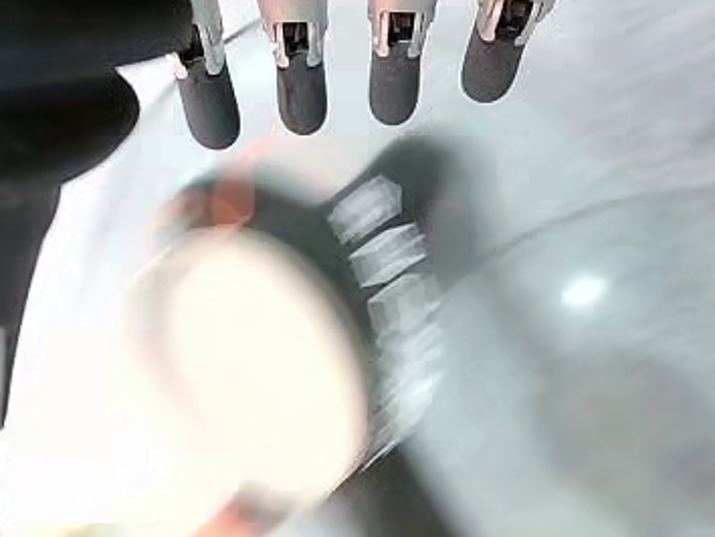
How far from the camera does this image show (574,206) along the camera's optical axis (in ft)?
2.207

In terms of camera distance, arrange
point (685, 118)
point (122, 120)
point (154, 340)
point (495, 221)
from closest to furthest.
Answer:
point (122, 120) → point (154, 340) → point (685, 118) → point (495, 221)

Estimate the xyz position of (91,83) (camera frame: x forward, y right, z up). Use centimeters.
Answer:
(6.0, -2.5, 1.8)

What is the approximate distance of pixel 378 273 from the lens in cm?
36.8

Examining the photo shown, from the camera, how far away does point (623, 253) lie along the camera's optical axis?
660mm

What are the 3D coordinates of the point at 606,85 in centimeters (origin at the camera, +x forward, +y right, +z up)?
(62.7, 24.2, 17.7)

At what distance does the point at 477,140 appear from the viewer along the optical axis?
710 millimetres

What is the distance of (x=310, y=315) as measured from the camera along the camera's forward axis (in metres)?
0.378

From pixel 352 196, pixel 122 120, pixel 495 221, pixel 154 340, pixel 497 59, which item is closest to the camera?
pixel 122 120

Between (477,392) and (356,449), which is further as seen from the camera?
(477,392)

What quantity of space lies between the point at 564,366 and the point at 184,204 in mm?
480

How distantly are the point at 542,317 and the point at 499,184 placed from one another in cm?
15.8

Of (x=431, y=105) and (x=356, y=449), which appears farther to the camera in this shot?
(x=431, y=105)

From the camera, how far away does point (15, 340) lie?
0.071m

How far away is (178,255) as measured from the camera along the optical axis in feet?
1.409

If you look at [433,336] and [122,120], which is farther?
[433,336]

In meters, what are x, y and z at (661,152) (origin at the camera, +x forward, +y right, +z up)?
(0.617, 0.289, 0.110)

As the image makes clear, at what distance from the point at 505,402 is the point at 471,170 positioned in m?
0.284

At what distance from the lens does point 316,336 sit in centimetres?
38.1

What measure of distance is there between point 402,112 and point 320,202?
7.68 inches

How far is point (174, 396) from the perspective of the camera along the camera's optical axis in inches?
18.87

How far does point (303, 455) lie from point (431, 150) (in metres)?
0.430

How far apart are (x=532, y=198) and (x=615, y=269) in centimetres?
11.2
